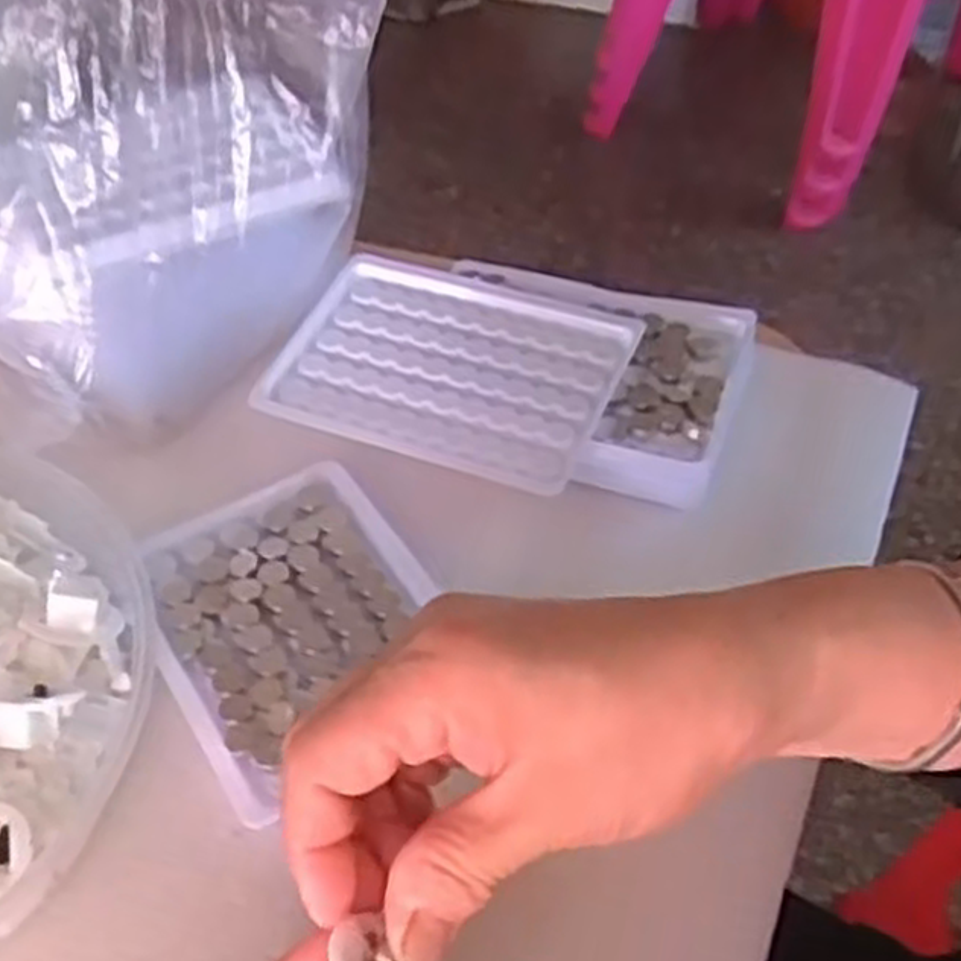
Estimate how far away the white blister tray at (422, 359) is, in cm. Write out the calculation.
Edges: (293, 336), (603, 415)
Actual span: about 12.7 cm
Apparent span = sqrt((603 - 293)^2 + (415 - 336)^2) = 320 px
Focal length: about 1170 px
Depth = focal length * actual span / apparent span = 1170 * 12.7 / 320 = 46.4 cm
